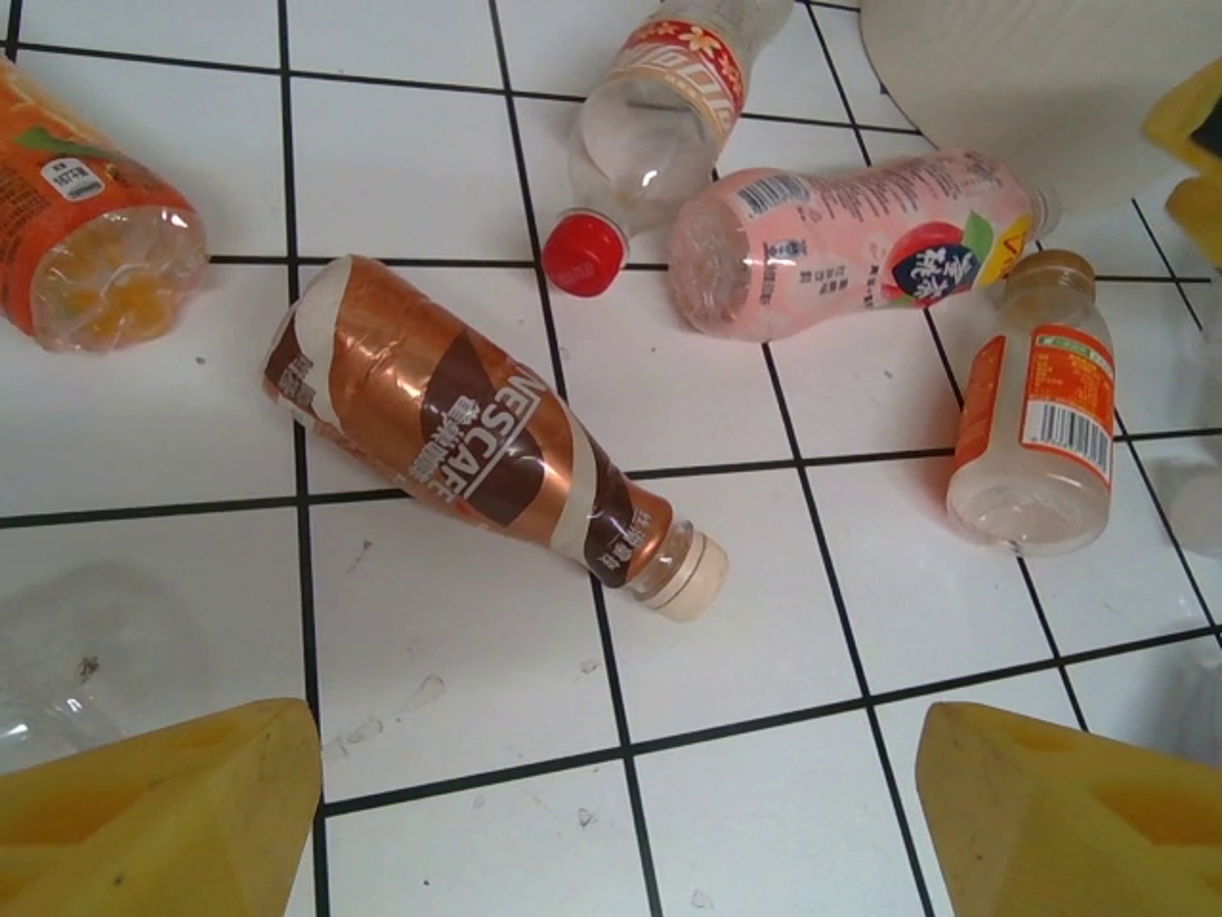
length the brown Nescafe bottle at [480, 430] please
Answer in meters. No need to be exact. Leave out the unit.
0.16

